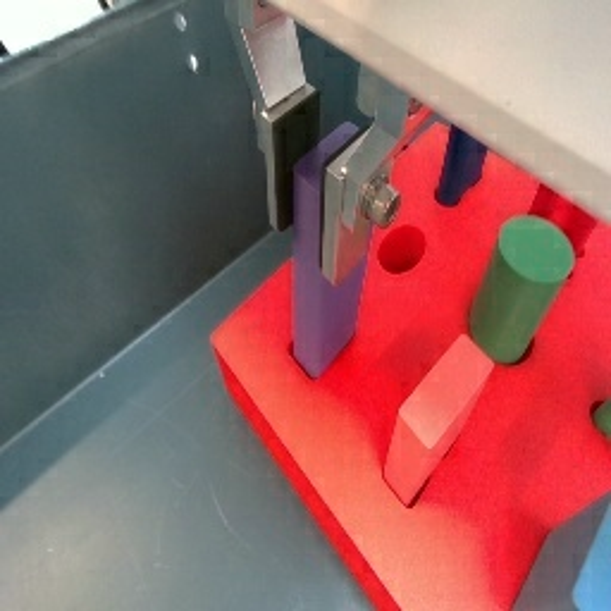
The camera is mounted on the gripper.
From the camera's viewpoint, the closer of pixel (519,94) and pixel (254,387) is pixel (519,94).
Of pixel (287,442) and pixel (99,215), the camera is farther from pixel (99,215).
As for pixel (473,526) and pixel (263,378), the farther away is pixel (263,378).
